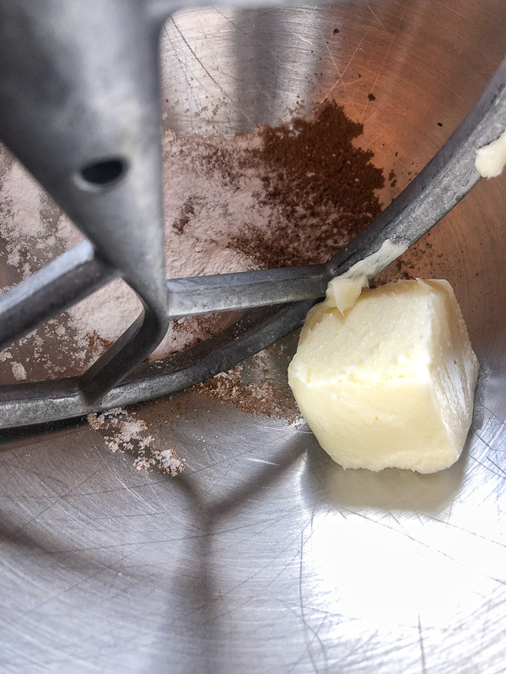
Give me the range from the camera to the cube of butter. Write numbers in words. one hundred ninety-nine millimetres
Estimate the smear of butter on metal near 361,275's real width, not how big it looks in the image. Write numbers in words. seven millimetres
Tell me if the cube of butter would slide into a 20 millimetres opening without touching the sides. no
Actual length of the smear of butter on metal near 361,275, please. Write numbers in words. twenty-seven millimetres
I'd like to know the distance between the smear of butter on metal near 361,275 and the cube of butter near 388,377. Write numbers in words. thirty-four millimetres
